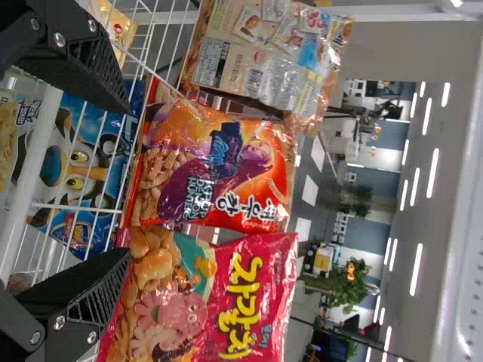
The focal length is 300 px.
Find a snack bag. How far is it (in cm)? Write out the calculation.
Location: (213, 167)
Edges: (138, 157), (293, 179)
Size in pixels = √((293 - 138)² + (179 - 157)²) = 157 px
Real size ≈ 20.1 cm
Depth = focal length × real size / size in pixels = 300 × 20.1 / 157 = 38.4 cm
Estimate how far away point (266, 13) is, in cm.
37.6
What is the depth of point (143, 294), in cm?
32.7
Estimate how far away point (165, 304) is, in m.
0.329
